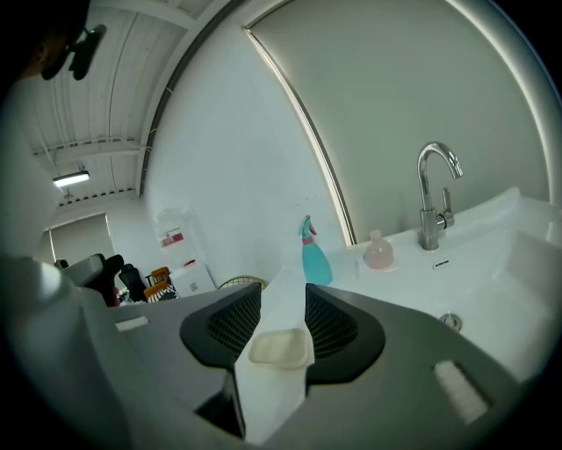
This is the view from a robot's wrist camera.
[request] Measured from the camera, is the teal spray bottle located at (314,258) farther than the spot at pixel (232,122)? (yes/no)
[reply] No.
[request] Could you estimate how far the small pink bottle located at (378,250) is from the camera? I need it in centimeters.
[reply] 30.4 cm.
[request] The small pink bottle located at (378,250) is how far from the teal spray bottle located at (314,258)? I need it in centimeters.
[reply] 17.6 cm.
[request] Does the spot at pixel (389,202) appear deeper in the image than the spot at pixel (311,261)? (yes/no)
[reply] Yes.
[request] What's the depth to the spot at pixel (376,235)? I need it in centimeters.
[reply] 31.4 cm.
